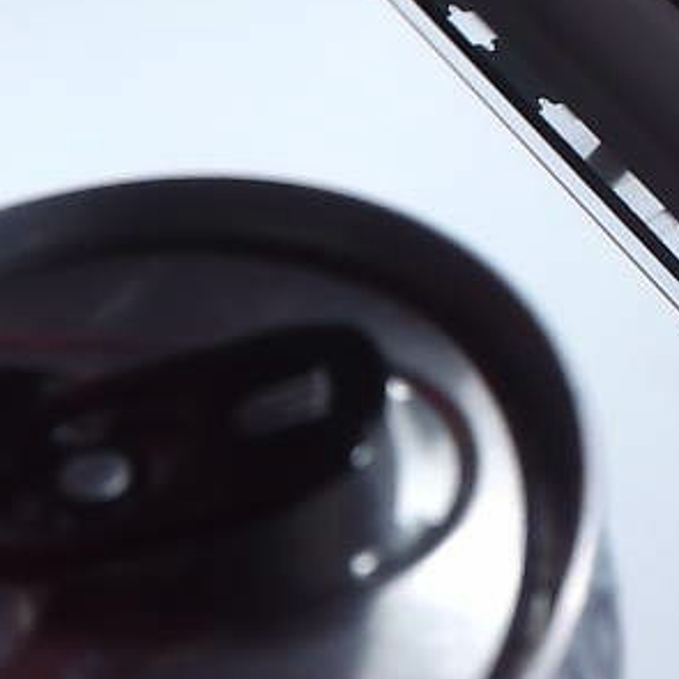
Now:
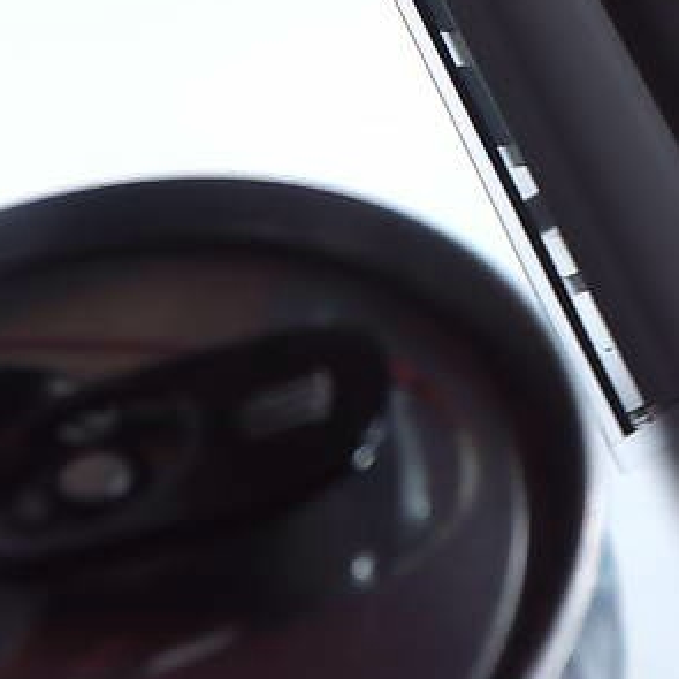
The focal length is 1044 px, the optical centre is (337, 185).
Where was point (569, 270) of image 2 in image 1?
[654, 209]
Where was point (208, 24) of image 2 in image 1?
[203, 82]
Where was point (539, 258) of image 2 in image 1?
[611, 208]
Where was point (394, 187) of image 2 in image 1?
[434, 179]
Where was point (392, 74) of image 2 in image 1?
[405, 71]
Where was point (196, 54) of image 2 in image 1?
[199, 113]
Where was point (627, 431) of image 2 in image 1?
out of view
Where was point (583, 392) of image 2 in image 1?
out of view
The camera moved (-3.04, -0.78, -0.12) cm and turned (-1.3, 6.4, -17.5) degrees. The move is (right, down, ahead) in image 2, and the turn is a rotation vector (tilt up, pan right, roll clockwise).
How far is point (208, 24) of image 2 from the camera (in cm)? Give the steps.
Match in image 1: (203, 82)
Lens distortion: small
Corrected for the turn = (203, 82) rotated by (1.3, -6.4, 17.5) degrees = (126, 2)
Shift in x = 126 - 208 = -82 px
Pixels from centre = 126 - 337 = -211 px
Depth = (focal length * move right - pixels from centre * move ahead) / shift = (1044 * (-3.04) - (-211) * (-0.12)) / (-82) = (-3173.76 - 25.32) / (-82) = -3199.08 / (-82) = 39.0 cm
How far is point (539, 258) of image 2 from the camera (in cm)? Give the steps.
Match in image 1: (611, 208)
Lens distortion: small
Corrected for the turn = (611, 208) rotated by (1.3, -6.4, 17.5) degrees = (475, 246)
Shift in x = 475 - 539 = -64 px
Pixels from centre = 475 - 337 = 138 px
Depth = (focal length * move right - pixels from centre * move ahead) / shift = (1044 * (-3.04) - 138 * (-0.12)) / (-64) = (-3173.76 - (-16.56)) / (-64) = -3157.2 / (-64) = 49.3 cm
